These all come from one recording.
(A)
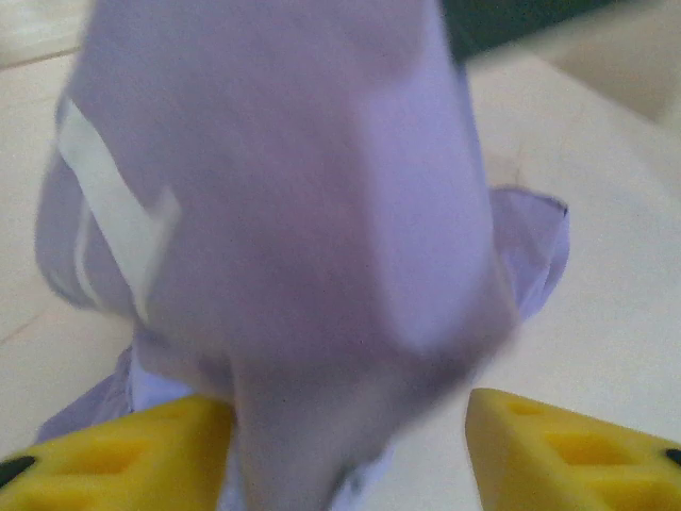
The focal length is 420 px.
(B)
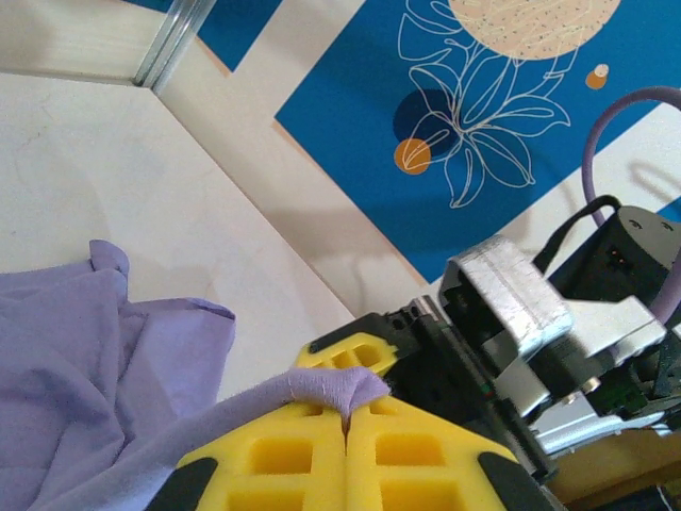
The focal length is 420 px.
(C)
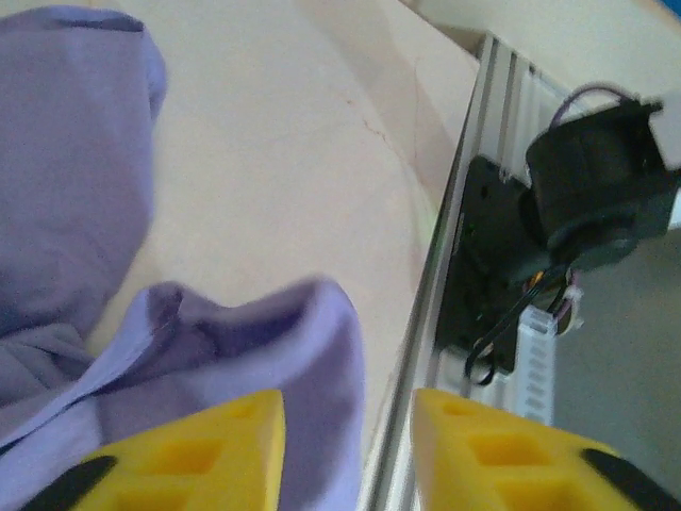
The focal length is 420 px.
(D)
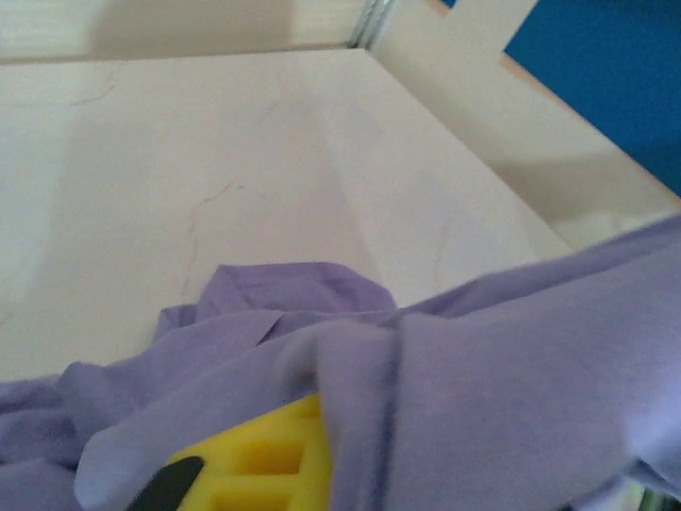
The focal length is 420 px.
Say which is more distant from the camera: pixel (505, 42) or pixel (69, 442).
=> Pixel (505, 42)
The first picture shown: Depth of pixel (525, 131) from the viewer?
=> 45.8 cm
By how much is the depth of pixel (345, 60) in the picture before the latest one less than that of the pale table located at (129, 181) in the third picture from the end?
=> 20.4 cm
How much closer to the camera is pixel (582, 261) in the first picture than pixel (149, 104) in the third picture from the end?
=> 38.5 cm
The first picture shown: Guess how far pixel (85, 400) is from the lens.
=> 23.0 cm
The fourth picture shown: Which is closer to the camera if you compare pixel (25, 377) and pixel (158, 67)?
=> Pixel (25, 377)
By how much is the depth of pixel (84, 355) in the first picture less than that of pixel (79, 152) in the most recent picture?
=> 13.3 cm
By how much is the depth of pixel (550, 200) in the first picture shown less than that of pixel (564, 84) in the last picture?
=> 22.5 cm
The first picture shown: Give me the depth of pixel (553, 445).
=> 7.1 cm
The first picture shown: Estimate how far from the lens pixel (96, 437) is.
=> 7.1 cm
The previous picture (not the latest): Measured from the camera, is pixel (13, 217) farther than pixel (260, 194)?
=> Nope
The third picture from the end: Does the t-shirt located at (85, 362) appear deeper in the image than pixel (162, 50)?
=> Nope
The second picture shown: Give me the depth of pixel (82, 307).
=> 33.8 cm
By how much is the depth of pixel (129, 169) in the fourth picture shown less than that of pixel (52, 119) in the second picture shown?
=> 15.9 cm
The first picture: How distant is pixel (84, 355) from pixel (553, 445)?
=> 26.8 cm
